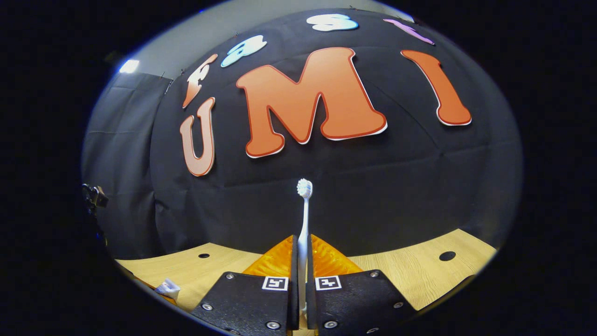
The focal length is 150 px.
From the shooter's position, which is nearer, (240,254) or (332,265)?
(332,265)

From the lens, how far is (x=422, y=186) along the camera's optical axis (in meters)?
0.270

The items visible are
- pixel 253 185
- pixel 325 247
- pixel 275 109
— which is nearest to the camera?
pixel 325 247

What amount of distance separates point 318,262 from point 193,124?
644mm

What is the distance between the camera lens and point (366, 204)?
0.323 metres

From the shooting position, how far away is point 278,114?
341 mm

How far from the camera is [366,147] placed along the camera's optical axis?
0.979ft

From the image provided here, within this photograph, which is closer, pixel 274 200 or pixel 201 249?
pixel 274 200

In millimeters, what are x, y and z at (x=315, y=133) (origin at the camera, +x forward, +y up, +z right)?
(326, 99, 37)

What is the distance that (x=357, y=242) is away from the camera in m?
0.349

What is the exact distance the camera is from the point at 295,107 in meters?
0.323

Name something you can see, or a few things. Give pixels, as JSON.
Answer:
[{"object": "toothbrush", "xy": [303, 219]}]

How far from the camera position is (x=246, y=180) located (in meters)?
0.414

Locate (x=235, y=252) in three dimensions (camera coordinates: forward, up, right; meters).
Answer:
(0.486, -0.376, -0.261)

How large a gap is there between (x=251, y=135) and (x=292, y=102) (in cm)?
14.6

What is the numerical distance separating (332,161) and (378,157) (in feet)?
0.349

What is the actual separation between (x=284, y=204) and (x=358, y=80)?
0.403 m

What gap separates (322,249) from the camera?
0.110 metres
